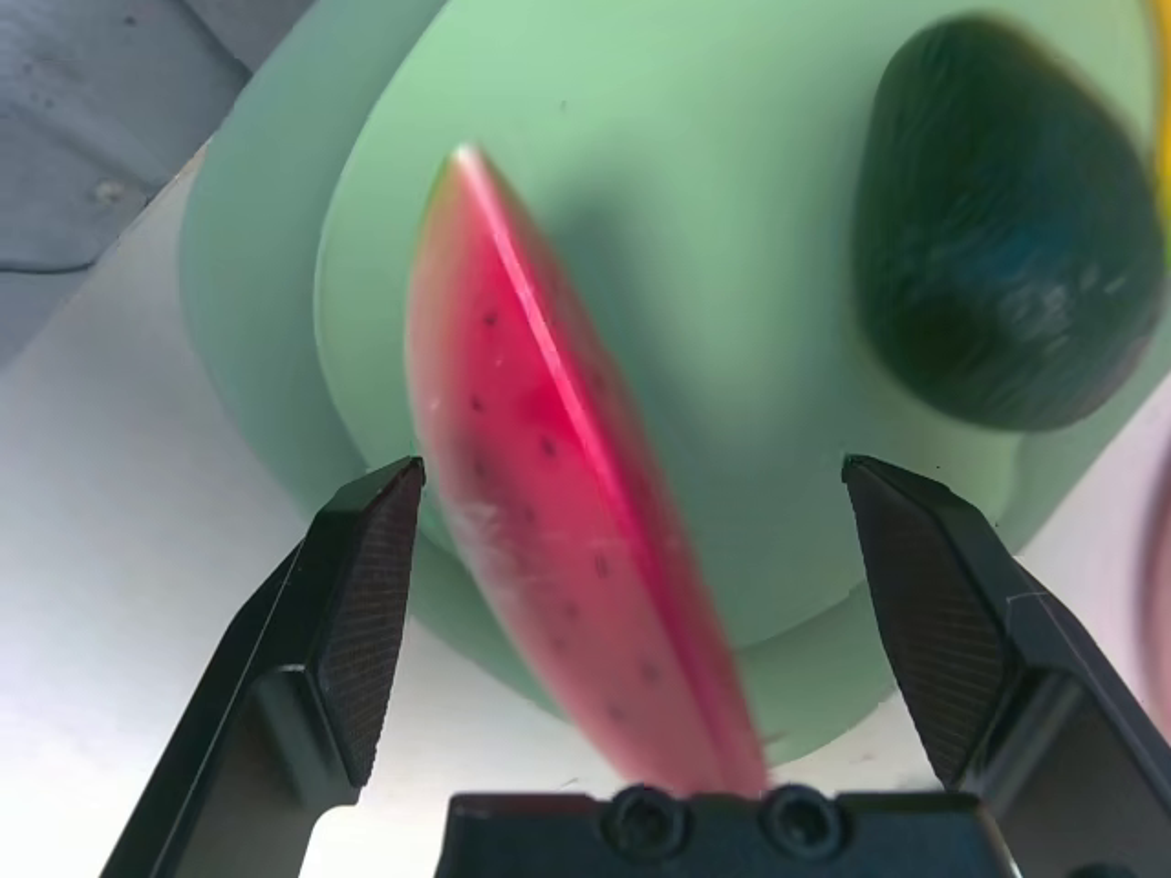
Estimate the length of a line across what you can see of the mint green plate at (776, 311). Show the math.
Physical size: about 19.3 cm
Opposite edges: (416, 48), (1050, 511)
Size in pixels = sqrt((1050 - 416)^2 + (511 - 48)^2) = 785 px
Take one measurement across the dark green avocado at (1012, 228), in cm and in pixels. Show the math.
Physical size: about 8.1 cm
Opposite edges: (990, 426), (1033, 42)
Size in pixels = sqrt((1033 - 990)^2 + (426 - 42)^2) = 386 px
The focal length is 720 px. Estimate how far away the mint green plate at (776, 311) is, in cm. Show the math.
Depth = focal length * physical size / size in pixels = 720 * 19.3 / 785 = 17.7 cm
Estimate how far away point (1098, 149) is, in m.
0.132
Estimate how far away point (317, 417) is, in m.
0.164
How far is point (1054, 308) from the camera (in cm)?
13.1
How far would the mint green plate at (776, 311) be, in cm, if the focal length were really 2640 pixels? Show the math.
Depth = focal length * physical size / size in pixels = 2640 * 19.3 / 785 = 64.9 cm
